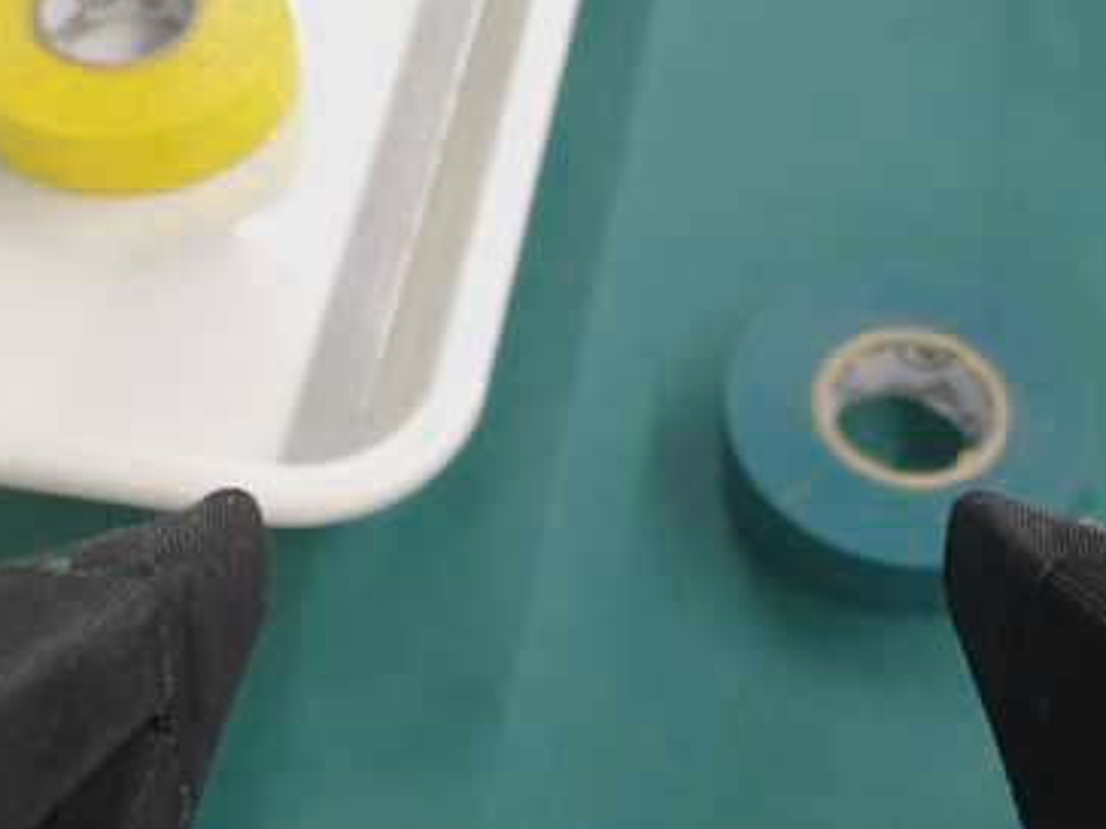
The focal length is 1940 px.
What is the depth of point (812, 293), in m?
0.392
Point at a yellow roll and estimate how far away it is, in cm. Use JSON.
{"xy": [120, 47], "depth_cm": 42.1}
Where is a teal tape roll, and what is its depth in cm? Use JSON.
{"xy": [849, 511], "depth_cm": 36.0}
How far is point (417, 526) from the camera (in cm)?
37.4
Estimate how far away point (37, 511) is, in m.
0.371
